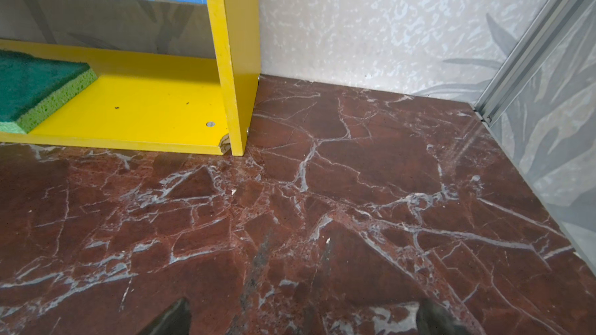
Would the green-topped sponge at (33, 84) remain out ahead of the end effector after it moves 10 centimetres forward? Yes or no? Yes.
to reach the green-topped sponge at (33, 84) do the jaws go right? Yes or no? No.
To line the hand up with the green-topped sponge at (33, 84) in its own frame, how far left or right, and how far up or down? Left: 29.3 centimetres; up: 6.3 centimetres.
